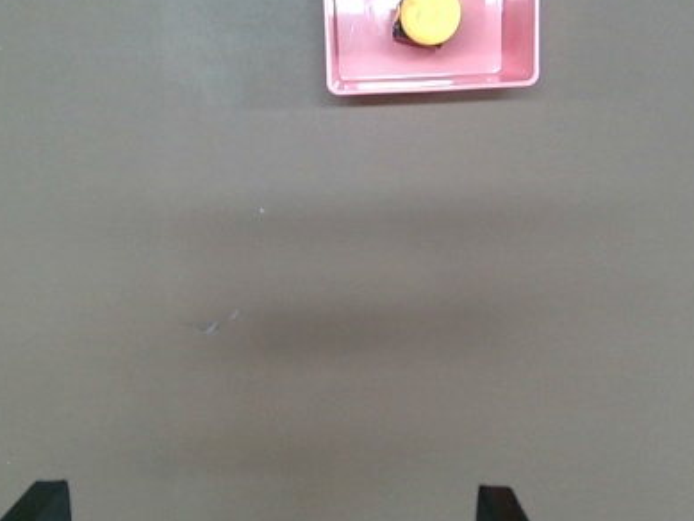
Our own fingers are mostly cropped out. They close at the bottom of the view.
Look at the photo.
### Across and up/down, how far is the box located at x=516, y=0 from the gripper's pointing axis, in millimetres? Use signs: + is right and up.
151, 201

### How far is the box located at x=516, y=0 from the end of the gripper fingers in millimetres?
434

